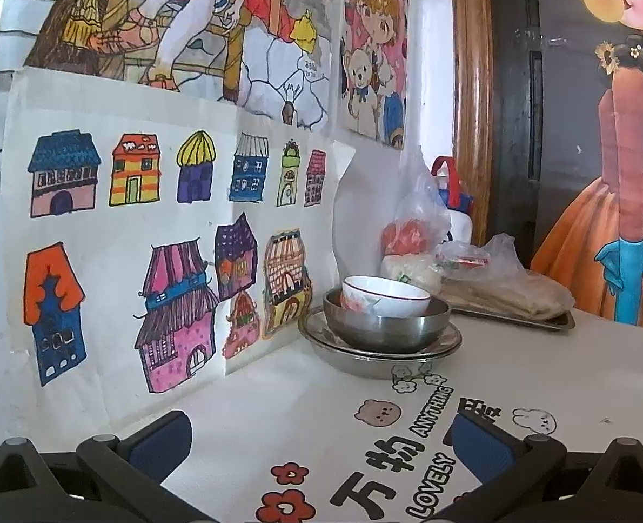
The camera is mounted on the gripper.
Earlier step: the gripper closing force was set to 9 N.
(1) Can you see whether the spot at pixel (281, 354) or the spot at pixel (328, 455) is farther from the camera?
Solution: the spot at pixel (281, 354)
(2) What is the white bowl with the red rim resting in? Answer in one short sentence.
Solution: The white bowl is resting in a metal bowl.
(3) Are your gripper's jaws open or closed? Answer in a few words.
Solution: They are open.
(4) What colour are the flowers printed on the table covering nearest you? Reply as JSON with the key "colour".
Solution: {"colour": "red"}
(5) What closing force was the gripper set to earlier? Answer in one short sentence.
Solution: The gripper closing force was set to 9 N.
